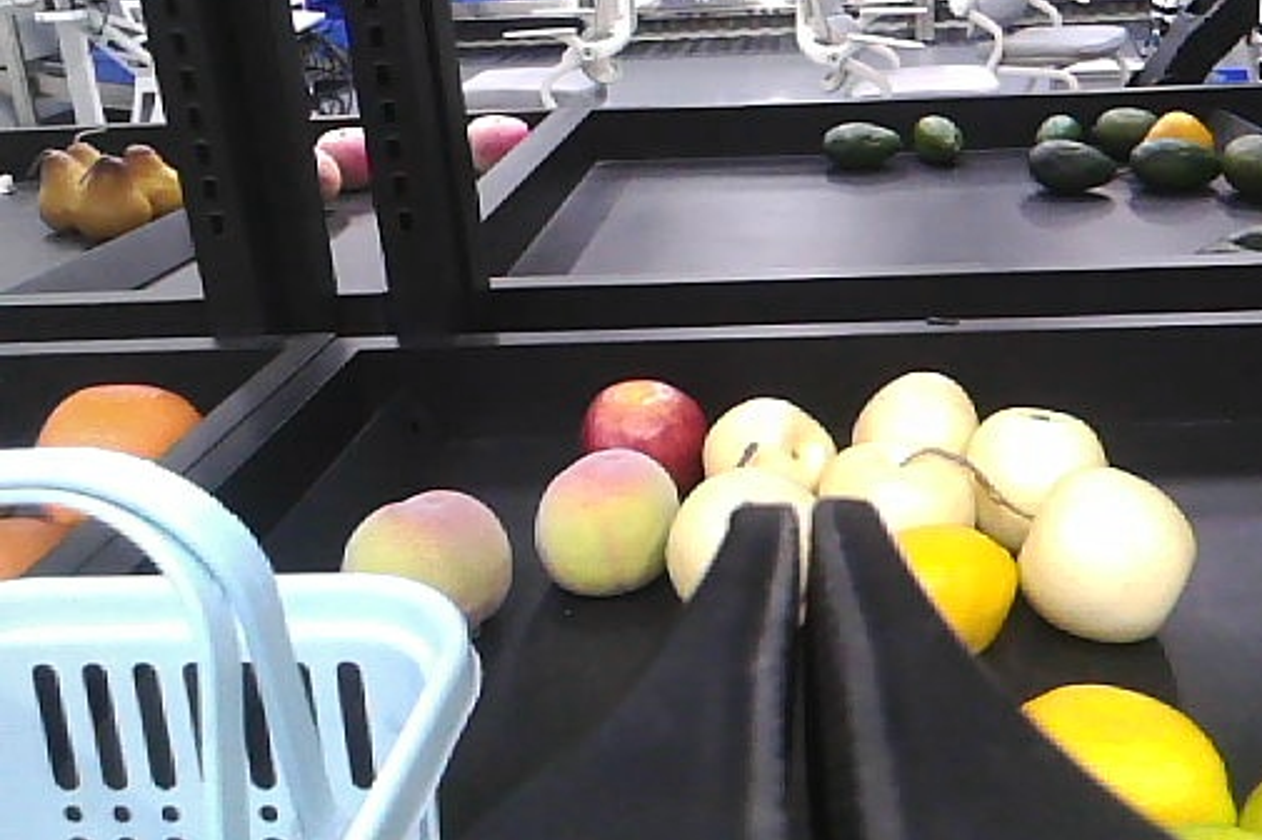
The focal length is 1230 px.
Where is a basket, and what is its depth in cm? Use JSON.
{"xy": [231, 733], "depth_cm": 25.9}
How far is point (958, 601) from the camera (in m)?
0.558
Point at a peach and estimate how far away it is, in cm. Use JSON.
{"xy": [608, 508], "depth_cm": 63.4}
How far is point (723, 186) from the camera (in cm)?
143.9
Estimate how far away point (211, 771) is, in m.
0.260
